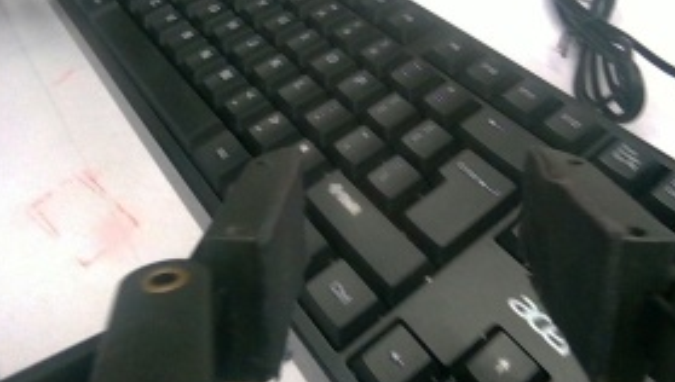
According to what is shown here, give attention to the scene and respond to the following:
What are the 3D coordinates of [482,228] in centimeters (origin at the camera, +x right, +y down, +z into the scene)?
(4.4, 1.1, 15.9)

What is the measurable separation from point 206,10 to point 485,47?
131mm

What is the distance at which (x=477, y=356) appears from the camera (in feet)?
0.443

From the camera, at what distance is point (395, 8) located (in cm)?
23.1

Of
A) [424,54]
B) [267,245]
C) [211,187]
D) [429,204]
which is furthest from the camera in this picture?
[424,54]

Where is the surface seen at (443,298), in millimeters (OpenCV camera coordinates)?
(30, 30, 149)

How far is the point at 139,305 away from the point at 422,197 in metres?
0.118

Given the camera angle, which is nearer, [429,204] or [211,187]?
[429,204]

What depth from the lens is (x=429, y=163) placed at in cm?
17.4

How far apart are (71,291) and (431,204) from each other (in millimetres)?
126

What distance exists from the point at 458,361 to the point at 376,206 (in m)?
0.056

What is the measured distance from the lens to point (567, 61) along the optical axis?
0.226 metres

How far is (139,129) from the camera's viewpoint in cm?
23.2

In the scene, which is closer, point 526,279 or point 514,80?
point 526,279

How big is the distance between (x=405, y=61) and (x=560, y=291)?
0.142 m

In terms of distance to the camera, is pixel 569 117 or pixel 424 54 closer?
pixel 569 117

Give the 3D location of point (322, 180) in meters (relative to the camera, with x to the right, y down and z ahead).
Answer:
(-0.005, -0.004, 0.177)

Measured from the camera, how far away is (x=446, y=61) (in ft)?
0.663

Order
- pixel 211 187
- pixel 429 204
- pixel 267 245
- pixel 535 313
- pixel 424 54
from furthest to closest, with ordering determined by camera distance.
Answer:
pixel 424 54 → pixel 211 187 → pixel 429 204 → pixel 535 313 → pixel 267 245

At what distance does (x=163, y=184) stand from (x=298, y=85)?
6.6 cm

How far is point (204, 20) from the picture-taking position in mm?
244

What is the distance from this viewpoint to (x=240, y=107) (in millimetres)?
203

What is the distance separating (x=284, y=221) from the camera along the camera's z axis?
8.5cm
